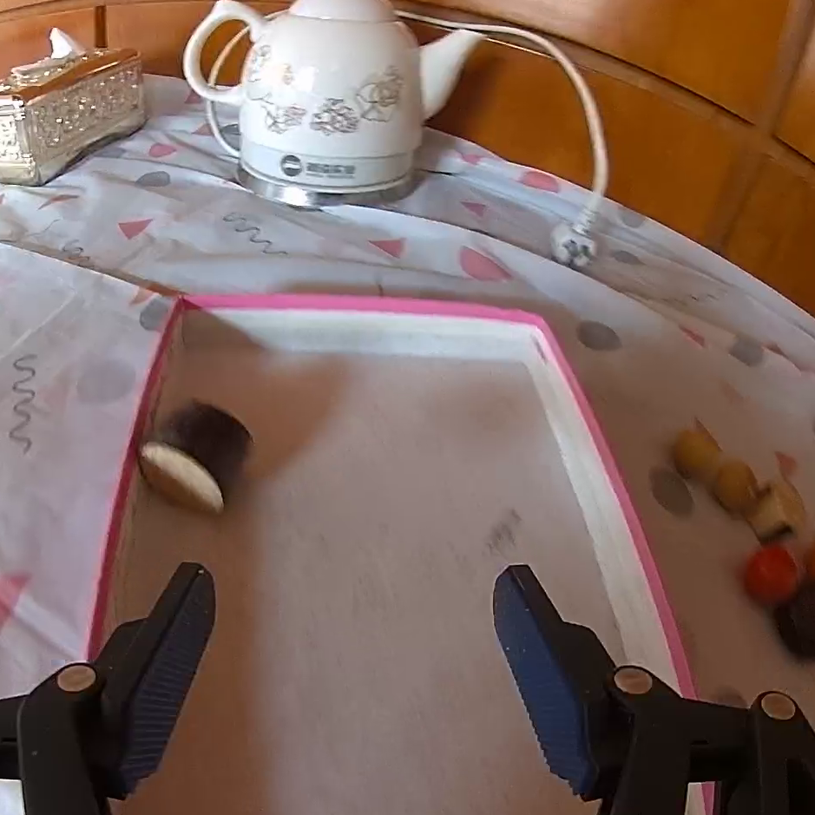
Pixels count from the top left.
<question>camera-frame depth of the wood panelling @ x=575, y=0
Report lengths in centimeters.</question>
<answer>30.8 centimeters</answer>
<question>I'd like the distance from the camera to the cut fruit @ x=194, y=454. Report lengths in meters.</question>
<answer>0.174 meters</answer>
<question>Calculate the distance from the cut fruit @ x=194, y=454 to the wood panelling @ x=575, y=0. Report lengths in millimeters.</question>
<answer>459 millimeters</answer>
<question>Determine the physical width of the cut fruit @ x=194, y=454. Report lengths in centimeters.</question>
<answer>3.5 centimeters</answer>
